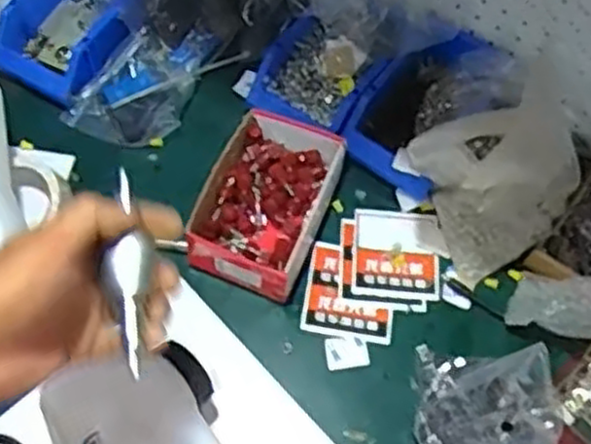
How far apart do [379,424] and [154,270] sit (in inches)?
14.34

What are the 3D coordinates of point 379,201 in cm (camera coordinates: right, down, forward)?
(9.3, -2.4, 85.2)

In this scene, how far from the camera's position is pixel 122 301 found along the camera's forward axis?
442mm

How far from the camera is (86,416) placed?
61.8 centimetres

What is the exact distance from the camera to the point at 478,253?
0.802 meters

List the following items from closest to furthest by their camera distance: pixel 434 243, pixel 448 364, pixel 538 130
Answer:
pixel 538 130
pixel 448 364
pixel 434 243

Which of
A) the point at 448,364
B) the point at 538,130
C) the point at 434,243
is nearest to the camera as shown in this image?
the point at 538,130

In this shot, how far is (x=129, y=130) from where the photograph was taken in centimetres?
84.2

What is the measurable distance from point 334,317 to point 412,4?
14.22 inches

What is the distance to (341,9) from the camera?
2.737 feet

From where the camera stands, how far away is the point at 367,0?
2.772 ft

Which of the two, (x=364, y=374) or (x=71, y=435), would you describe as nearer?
(x=71, y=435)

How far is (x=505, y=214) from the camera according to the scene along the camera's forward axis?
2.590ft

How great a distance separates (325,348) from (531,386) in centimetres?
19.8

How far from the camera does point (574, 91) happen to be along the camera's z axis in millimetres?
836

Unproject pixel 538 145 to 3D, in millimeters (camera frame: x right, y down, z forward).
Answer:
(195, -62, 620)

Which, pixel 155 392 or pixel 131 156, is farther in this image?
pixel 131 156

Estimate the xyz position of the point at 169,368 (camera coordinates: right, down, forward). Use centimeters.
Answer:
(-10.6, 12.2, 63.8)

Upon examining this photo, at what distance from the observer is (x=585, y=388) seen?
0.755 m

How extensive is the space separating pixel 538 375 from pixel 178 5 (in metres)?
0.572

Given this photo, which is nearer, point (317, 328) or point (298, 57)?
point (317, 328)

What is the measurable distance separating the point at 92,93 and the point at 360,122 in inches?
12.31

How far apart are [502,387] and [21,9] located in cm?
68.0
